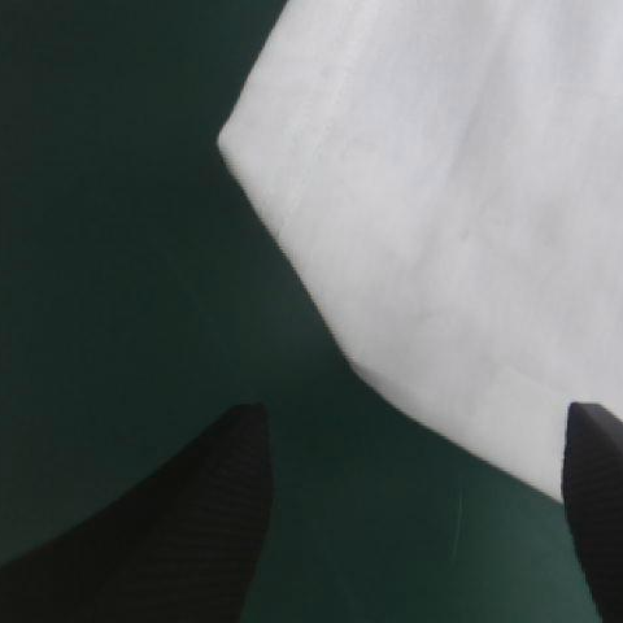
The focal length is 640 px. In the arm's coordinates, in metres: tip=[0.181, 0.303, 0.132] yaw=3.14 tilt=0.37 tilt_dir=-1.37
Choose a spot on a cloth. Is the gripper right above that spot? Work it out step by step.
Cloth: pixel (537, 207)
Going straight down, the gripper lands at: (422, 406)
Gap right in the image ≈ 0.028 m
Gap up in the image ≈ 0.052 m
Image right, in the arm's axes = (cos(yaw), sin(yaw)) = (cos(3.14), sin(3.14)) = (-1.000, 0.002)
Image up, in the arm's axes = (-sin(yaw), cos(yaw)) = (-0.002, -1.000)
Move = gap right * image right + gap up * image up = 0.028 * (-1.000, 0.002) + 0.052 * (-0.002, -1.000) = (-0.028, -0.052) m
Goal = tip + move = (0.181, 0.303) + (-0.028, -0.052) = (0.153, 0.251) m
Distance to move = sqrt((-0.028)^2 + (-0.052)^2) = 0.059 m
Lined up (within 0.02 m)? 0.059 >= 0.02, so no
